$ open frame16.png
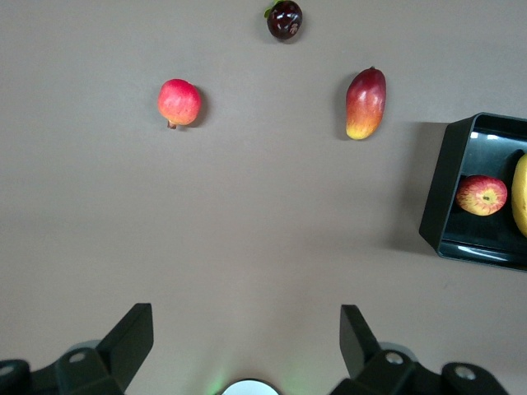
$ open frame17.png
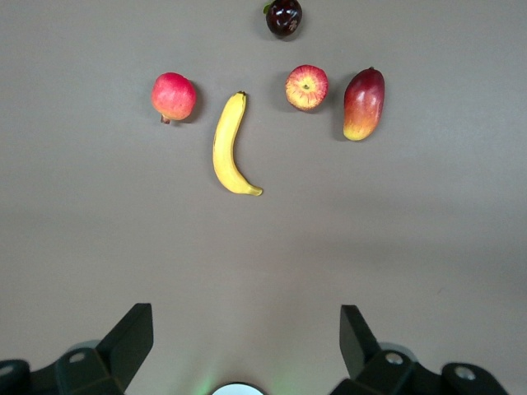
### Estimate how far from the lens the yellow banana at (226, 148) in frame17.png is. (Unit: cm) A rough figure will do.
Around 58 centimetres

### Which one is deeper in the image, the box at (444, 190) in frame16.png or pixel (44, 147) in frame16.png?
Pixel (44, 147) in frame16.png

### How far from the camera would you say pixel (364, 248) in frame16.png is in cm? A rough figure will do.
Around 64 centimetres

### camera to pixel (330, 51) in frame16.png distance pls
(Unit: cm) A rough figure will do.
Around 58 centimetres

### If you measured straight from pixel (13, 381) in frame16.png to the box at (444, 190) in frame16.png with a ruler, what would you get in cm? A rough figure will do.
Around 60 centimetres

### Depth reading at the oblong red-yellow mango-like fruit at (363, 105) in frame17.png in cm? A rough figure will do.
Around 53 centimetres

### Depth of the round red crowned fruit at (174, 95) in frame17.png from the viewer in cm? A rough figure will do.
Around 54 centimetres

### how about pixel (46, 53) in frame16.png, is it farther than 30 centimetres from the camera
Yes

